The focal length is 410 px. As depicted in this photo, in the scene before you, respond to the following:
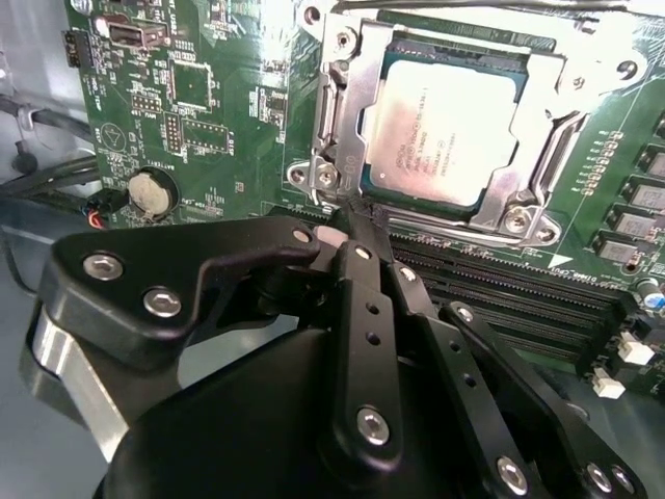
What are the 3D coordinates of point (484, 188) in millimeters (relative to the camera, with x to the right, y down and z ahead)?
(52, -20, 139)

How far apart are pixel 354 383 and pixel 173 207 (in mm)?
142

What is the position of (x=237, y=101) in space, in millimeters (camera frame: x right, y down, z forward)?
(-34, -54, 152)

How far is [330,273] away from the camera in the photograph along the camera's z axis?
0.360ft

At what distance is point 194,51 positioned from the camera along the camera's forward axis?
0.146m

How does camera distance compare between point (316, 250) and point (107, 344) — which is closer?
point (107, 344)

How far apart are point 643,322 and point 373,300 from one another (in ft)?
0.352

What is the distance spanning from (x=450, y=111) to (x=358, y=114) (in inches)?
1.15

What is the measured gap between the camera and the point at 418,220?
0.500 ft

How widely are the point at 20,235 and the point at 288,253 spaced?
0.184 metres

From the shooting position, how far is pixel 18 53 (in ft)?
0.596

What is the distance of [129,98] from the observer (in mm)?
163

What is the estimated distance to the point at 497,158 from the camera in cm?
13.2

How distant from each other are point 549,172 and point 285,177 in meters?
0.094

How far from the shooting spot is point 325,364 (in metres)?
0.079

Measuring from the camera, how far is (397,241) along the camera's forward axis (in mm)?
162

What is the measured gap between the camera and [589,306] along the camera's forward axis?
15.5 cm

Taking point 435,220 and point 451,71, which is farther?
point 435,220

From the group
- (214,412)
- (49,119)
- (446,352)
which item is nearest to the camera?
(214,412)

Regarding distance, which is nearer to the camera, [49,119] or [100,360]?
[100,360]

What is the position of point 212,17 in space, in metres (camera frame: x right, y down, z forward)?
(-0.040, -0.078, 0.138)

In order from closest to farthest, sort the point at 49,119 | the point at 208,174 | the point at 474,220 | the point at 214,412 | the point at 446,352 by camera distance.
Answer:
the point at 214,412 < the point at 446,352 < the point at 474,220 < the point at 208,174 < the point at 49,119

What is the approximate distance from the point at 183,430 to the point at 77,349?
0.024 m
